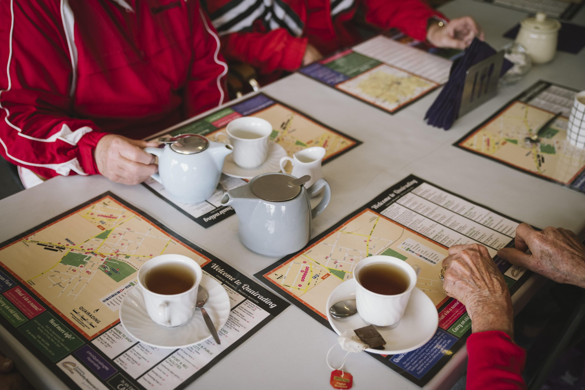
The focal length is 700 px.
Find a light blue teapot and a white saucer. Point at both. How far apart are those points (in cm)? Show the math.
Light blue teapot: pixel (275, 212), depth ≈ 95.7 cm
White saucer: pixel (398, 336), depth ≈ 89.6 cm
Difference in the image plane ≈ 22.3 cm
Depth difference = 95.7 - 89.6 = 6.1 cm
Straight-line distance = sqrt(difference in the image plane^2 + depth difference^2) = sqrt(22.3^2 + 6.1^2) = 23.1 cm
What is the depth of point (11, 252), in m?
1.003
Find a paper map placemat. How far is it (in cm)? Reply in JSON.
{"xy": [409, 240], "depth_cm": 104.3}
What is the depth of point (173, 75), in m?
1.414
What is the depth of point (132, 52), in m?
1.310
